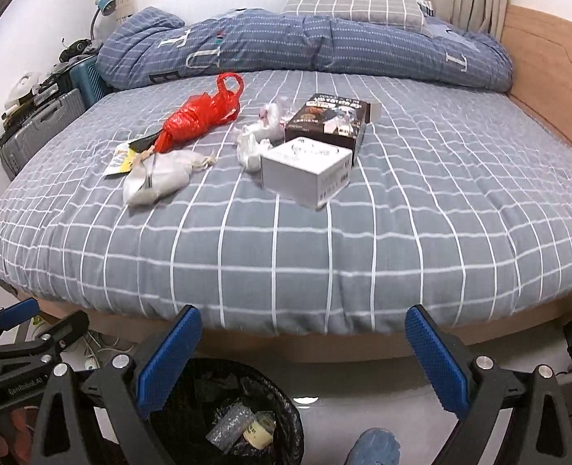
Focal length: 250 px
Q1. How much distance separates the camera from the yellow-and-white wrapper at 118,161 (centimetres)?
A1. 33.6 cm.

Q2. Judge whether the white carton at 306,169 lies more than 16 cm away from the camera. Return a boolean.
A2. True

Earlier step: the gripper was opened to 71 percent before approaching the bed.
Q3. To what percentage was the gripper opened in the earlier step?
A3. The gripper was opened to 71 percent.

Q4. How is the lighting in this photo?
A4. Bright and fairly even

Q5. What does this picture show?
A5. A bed with a grey checked cover has boxes and crumpled plastic bags on it, with two gripper arms in front and a black bin on the floor.

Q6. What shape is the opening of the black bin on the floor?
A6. The opening of the bin is round.

